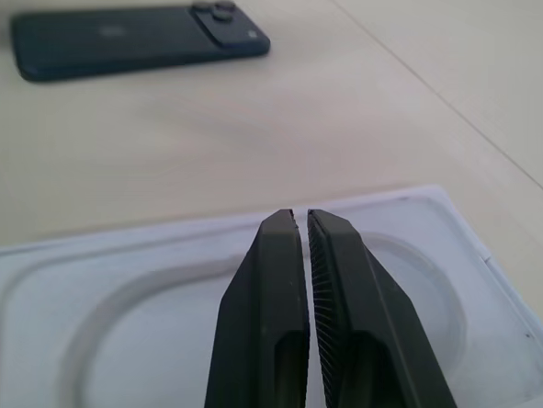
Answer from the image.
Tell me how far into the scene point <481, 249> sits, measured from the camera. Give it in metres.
0.175 m
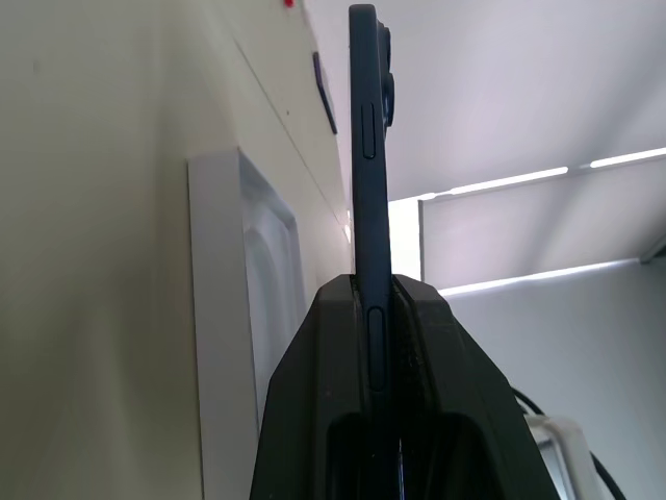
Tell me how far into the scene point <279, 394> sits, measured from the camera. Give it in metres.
0.063 m
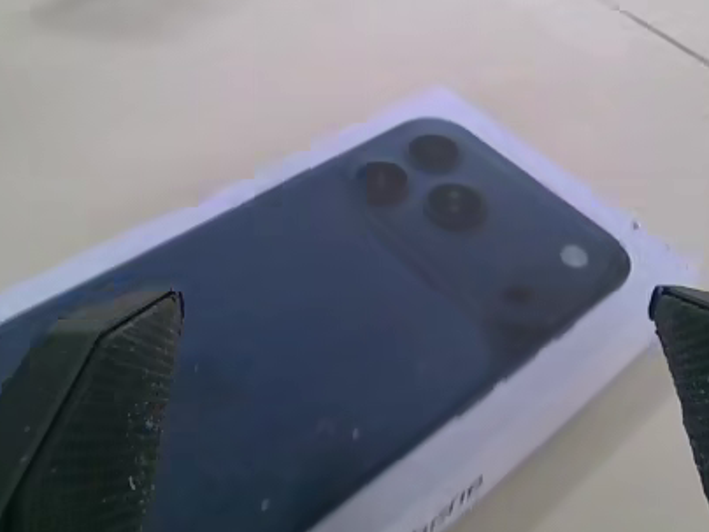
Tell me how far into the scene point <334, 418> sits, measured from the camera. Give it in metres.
0.146 m
